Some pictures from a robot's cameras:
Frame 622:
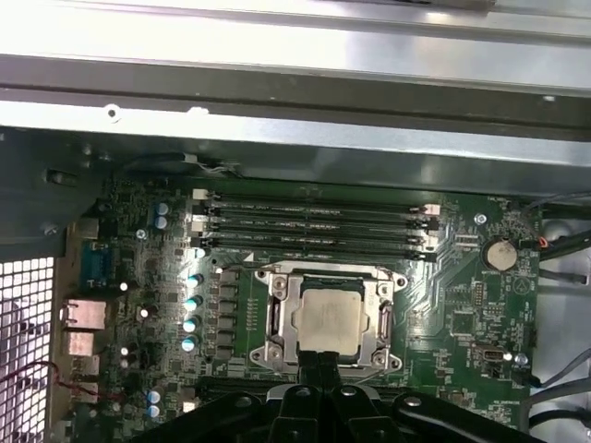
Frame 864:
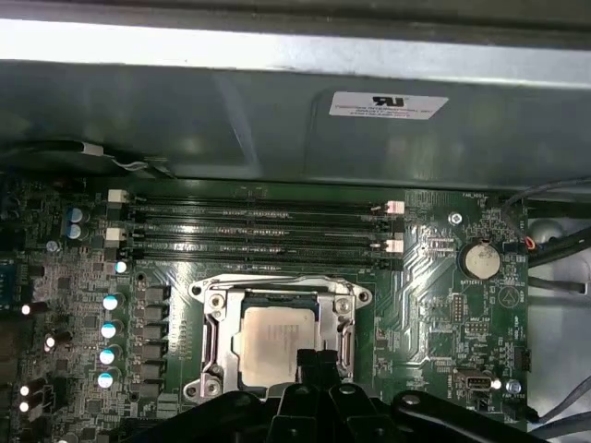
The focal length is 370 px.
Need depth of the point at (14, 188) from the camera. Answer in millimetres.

206 millimetres.

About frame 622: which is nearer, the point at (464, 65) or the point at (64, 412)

The point at (64, 412).

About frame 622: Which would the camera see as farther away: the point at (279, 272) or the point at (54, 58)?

The point at (279, 272).

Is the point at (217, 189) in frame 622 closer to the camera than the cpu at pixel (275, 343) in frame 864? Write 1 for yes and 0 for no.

0

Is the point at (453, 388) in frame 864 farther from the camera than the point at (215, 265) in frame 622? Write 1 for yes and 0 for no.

0

